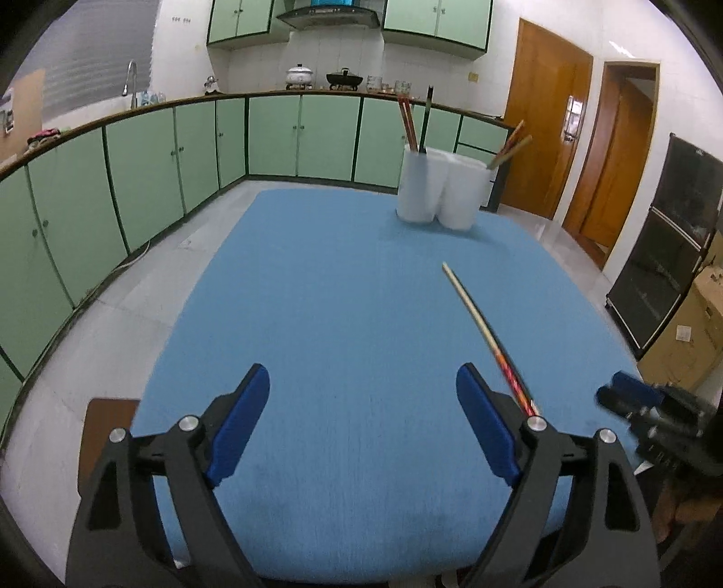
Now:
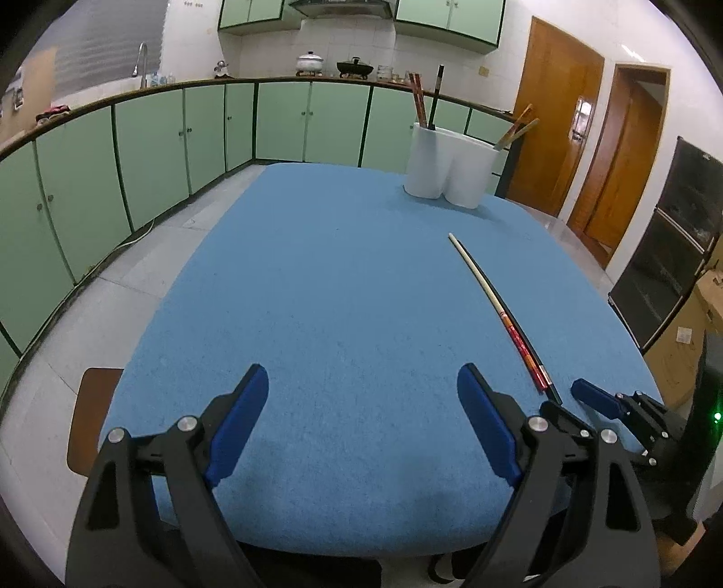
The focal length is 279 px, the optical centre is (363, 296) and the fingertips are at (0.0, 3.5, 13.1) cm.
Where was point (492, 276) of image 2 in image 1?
[482, 305]
